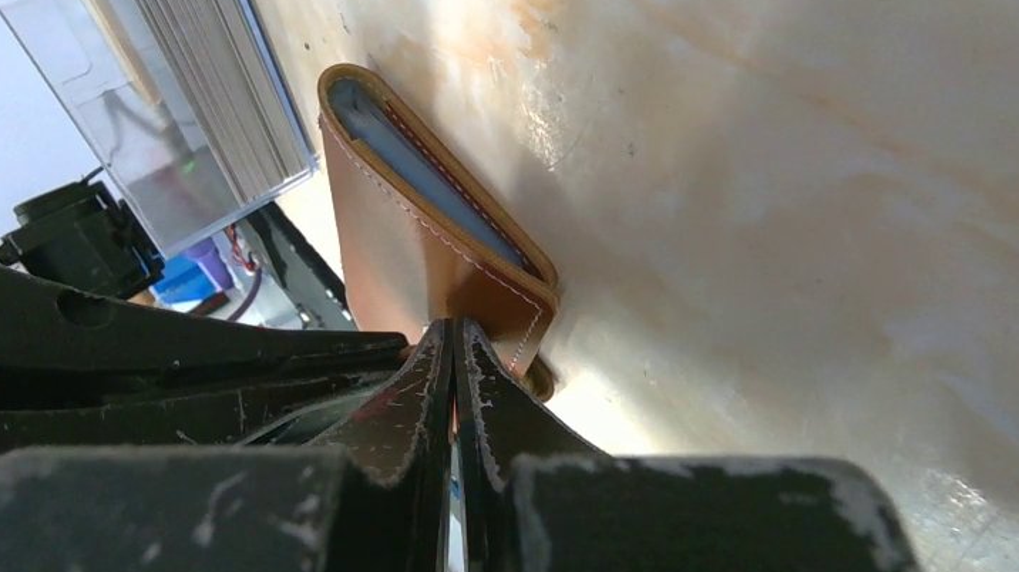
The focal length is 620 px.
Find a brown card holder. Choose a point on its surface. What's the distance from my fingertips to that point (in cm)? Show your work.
Where the fingertips would meet: at (456, 329), depth ≈ 14.9 cm
Brown card holder: at (440, 258), depth ≈ 13.2 cm
Ahead = object depth - fingertip depth = 13.2 - 14.9 = -1.7 cm
Right of the fingertips ≈ -0.3 cm
Down from the fingertips ≈ -1.8 cm
Distance = √(ahead² + right² + down²) = √((-1.7)² + (-0.3)² + (-1.8)²) = 2.5 cm
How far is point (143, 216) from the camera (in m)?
0.202
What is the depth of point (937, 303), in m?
0.064
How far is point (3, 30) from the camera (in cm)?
59.4
